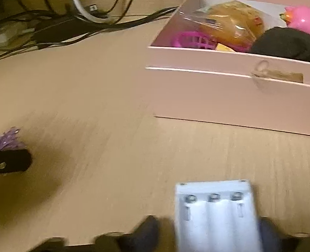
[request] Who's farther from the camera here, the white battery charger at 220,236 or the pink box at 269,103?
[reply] the pink box
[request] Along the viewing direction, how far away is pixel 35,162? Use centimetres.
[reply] 22.6 centimetres
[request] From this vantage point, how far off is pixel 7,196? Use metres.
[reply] 0.203 metres
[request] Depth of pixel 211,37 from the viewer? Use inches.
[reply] 9.9 inches
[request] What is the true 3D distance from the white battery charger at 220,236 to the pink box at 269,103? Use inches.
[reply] 4.4 inches
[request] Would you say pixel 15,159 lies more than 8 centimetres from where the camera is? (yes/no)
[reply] yes
